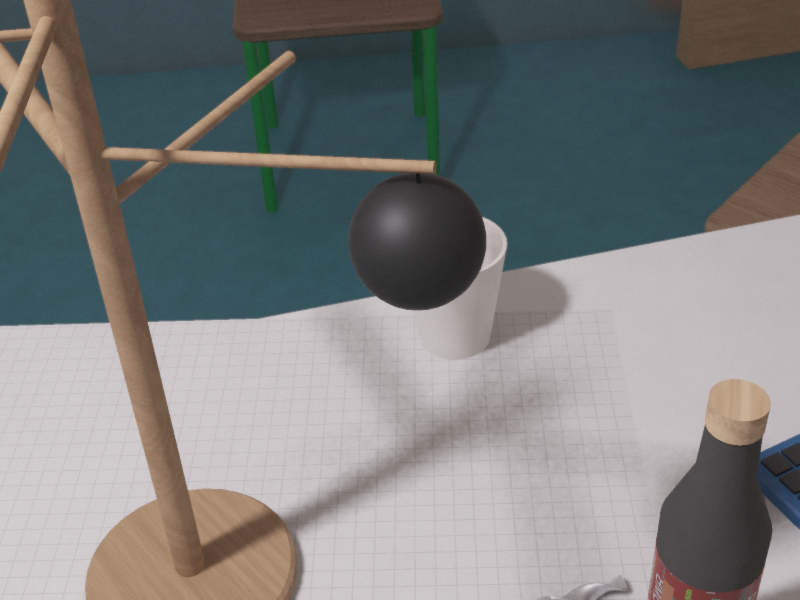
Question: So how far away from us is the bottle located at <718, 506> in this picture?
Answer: Somewhere near 23.7 inches.

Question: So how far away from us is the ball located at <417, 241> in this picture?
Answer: Somewhere near 20.7 inches.

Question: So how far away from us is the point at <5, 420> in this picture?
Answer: Somewhere near 36.2 inches.

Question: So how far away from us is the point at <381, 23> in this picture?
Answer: Somewhere near 94.3 inches.

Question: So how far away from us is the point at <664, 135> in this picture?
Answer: Somewhere near 112.6 inches.

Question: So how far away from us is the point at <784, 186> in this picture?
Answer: Somewhere near 73.3 inches.

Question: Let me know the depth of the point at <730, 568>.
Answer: I'd say 24.1 inches.

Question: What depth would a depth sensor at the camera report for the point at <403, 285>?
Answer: It's about 21.0 inches away.

